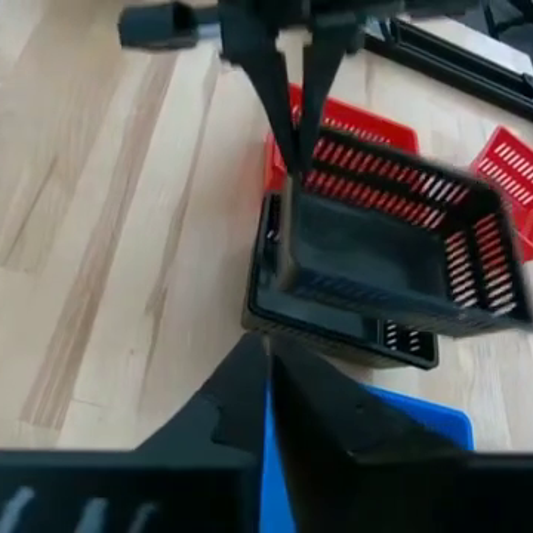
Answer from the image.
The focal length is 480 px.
Operator: Give the 3D distance separating the black basket seen at column 401, row 252 and the blue basket seen at column 438, row 416. (in cm)
Robot: 11.7
Operator: Please work out how wide the black basket seen at column 401, row 252 is. (in cm)
Robot: 15.0
Operator: What depth does the camera see the blue basket seen at column 438, row 416 at (cm)?
Robot: 33.4
